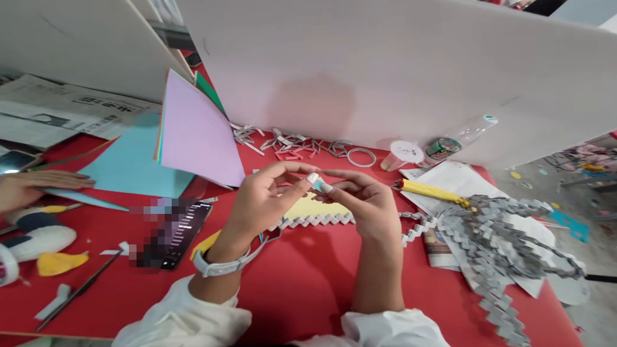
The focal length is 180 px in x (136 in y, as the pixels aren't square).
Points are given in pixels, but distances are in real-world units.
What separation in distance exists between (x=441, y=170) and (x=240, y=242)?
1.961 ft

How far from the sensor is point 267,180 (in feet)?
0.636

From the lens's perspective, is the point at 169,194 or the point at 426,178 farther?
the point at 426,178

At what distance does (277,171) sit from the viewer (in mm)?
199

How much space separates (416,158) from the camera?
0.451 meters

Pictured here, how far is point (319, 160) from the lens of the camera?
52.5cm

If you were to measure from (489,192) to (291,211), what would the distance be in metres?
0.595

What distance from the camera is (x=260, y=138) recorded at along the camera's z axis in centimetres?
54.8

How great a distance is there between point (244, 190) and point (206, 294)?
18.3cm

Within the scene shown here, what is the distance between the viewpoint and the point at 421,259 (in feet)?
1.322

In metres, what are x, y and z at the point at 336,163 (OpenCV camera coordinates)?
(0.082, -0.040, 0.533)

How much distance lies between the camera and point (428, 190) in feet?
1.545

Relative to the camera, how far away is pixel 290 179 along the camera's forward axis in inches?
9.40

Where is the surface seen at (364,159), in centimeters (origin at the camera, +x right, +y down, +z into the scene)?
(17.2, -5.6, 55.0)

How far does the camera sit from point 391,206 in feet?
0.685

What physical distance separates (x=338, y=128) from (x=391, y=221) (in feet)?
1.286

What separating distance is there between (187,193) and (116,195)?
0.121 meters

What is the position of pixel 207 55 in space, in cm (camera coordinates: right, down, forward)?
(-19.5, -30.1, 36.2)

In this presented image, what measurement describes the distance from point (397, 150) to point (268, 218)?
399mm
